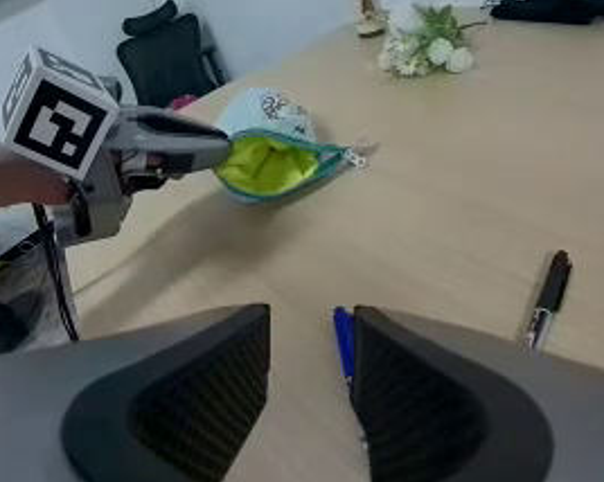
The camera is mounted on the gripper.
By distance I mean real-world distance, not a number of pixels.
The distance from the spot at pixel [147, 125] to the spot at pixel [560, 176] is 0.390m.
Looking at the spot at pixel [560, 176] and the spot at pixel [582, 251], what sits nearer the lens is the spot at pixel [582, 251].
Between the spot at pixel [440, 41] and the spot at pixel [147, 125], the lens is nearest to the spot at pixel [147, 125].
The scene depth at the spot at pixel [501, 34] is 0.512m.
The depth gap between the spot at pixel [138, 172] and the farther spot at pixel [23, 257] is 1.774m.
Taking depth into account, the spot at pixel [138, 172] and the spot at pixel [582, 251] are 0.358m apart.
